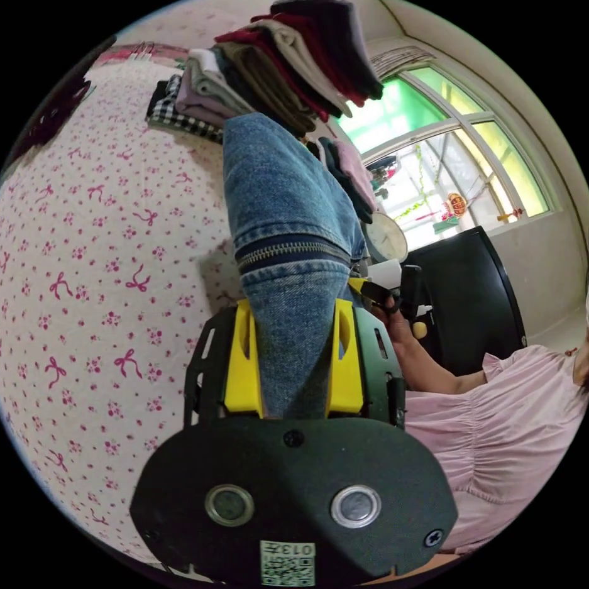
Query: Please report the distance between the lens and the spot at <208, 383>. Use cm. Leave out the unit.
Result: 6.5
Query: The spot at <158, 243> and the spot at <192, 196>: which one is nearer to the camera?
Result: spot at <158, 243>
Query: How much distance separates the camera from the spot at <149, 335>, in cm? Leave out the unit.
Result: 16.7
Query: I need the actual distance from the spot at <149, 335> to the spot at <200, 300>, not the on-screen one. Use cm. Leave out the unit.
Result: 8.7
Query: does the spot at <240, 403> sit closer to the lens than the spot at <157, 408> does
True or false?
Result: True
